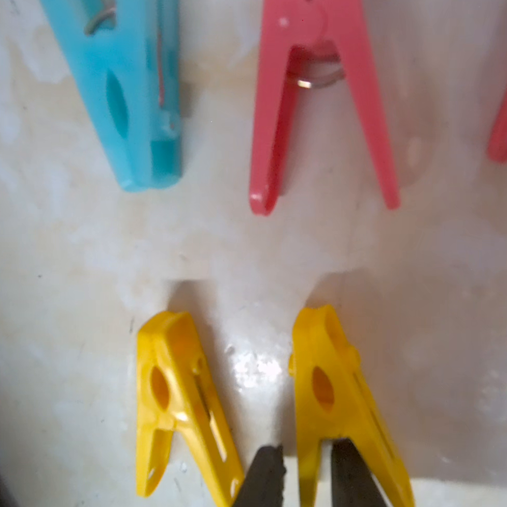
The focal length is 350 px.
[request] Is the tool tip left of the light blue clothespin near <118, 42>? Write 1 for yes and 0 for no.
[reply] 0
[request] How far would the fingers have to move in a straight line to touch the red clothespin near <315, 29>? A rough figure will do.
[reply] 4 inches
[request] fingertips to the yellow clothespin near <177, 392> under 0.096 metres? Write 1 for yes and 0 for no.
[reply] 1
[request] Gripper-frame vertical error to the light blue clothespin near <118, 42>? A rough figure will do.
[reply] up by 4 inches
